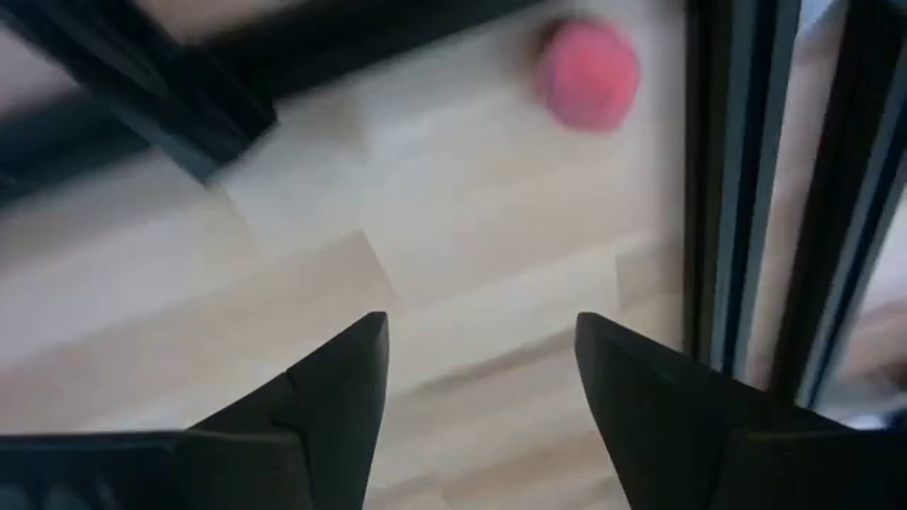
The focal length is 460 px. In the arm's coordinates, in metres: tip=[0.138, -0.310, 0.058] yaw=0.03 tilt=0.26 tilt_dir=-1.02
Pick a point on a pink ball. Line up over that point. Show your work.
Pink ball: at (587, 74)
Spot straight below the gripper: (454, 203)
Gap right in the image: about 0.031 m
Gap up in the image: about 0.048 m
Image right, in the arm's axes = (cos(yaw), sin(yaw)) = (cos(0.03), sin(0.03)) = (1.000, 0.030)
Image up, in the arm's axes = (-sin(yaw), cos(yaw)) = (-0.030, 1.000)
Move = gap right * image right + gap up * image up = 0.031 * (1.000, 0.030) + 0.048 * (-0.030, 1.000) = (0.030, 0.049) m
Goal = tip + move = (0.138, -0.310) + (0.030, 0.049) = (0.168, -0.261) m
Distance to move = sqrt(0.030^2 + 0.049^2) = 0.057 m
Lined up before moving (within 0.02 m)? 0.057 >= 0.02, so no
